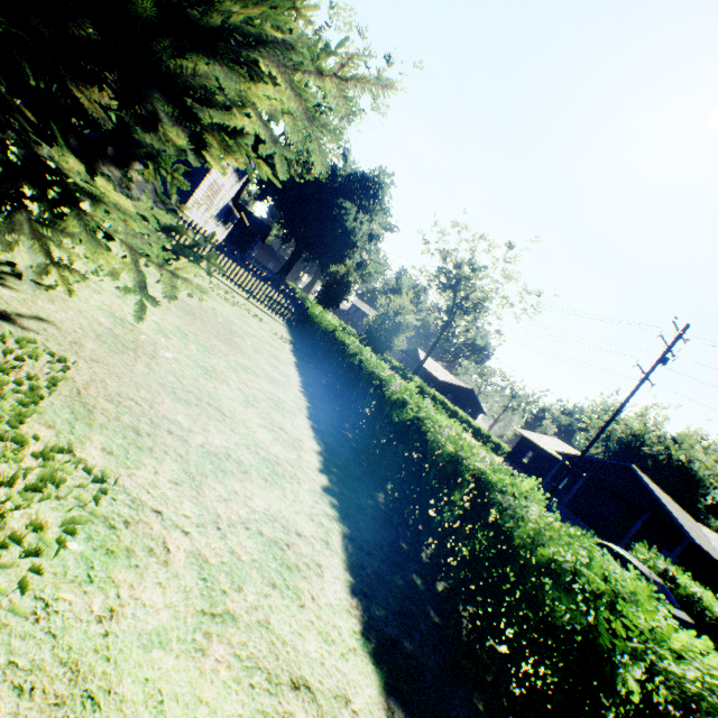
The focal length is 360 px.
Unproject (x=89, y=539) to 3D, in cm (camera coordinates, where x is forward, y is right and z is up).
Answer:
(229, -172, -115)

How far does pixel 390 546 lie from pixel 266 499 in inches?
81.8

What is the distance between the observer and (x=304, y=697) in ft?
7.62

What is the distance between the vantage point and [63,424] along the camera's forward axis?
2979 millimetres

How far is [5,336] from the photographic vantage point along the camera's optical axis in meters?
3.34

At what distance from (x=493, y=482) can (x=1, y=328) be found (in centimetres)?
560

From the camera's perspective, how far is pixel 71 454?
2.77 m

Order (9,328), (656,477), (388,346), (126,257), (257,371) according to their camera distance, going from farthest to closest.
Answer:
(656,477)
(388,346)
(257,371)
(126,257)
(9,328)

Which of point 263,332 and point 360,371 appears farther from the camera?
point 263,332

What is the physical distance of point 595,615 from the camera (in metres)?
2.85

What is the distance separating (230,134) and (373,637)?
4.70 meters

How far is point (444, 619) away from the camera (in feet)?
13.3

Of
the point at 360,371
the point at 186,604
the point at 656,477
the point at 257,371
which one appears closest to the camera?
the point at 186,604

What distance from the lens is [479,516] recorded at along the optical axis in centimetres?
414

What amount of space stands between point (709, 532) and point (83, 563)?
41.6 metres

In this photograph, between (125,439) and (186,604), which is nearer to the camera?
(186,604)

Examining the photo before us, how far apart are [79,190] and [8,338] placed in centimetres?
158

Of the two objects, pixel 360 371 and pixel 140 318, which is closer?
pixel 140 318

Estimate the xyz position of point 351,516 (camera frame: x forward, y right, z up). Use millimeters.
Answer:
(5016, -102, -2202)

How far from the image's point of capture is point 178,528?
2832 mm

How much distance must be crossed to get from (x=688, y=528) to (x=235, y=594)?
3132 cm

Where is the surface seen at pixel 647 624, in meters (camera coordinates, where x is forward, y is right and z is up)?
(2.63, 2.12, -1.95)

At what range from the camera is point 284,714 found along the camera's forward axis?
215 cm
